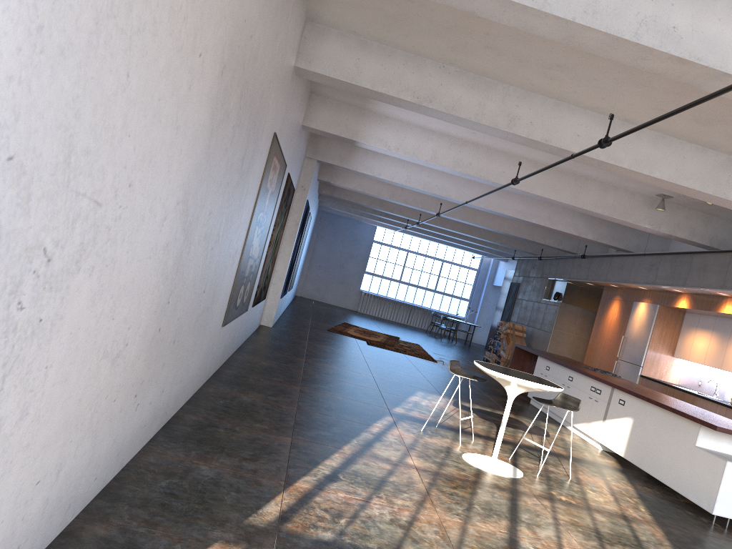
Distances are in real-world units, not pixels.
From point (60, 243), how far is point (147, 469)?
2.28 metres

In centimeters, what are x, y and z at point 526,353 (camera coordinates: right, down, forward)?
(274, 133, 1297)

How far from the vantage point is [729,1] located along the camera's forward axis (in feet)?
14.0

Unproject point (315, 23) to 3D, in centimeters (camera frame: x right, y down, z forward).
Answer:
(-83, -284, 679)

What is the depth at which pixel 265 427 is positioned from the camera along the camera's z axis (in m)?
5.49

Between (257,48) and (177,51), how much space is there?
1.90 meters

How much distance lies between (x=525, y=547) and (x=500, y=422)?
15.3 ft

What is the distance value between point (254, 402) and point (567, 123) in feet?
15.0

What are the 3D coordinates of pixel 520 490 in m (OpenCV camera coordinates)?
(1.14, 1.81, 5.69)

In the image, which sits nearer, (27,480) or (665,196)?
(27,480)

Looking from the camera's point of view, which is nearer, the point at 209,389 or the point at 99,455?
the point at 99,455

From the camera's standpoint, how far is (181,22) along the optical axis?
2.63 meters

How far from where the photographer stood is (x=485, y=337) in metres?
26.2

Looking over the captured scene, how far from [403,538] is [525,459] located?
135 inches

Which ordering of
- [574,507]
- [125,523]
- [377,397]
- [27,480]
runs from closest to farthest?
[27,480] → [125,523] → [574,507] → [377,397]

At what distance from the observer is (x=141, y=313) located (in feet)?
10.7

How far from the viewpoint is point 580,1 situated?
13.6ft

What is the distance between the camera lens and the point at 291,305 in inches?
771

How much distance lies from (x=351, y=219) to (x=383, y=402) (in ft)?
60.0

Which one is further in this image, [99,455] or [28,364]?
[99,455]

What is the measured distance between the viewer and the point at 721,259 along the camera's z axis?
9.90 meters

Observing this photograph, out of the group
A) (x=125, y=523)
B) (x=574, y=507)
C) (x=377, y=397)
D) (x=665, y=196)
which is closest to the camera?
(x=125, y=523)

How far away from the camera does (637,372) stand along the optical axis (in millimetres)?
12270
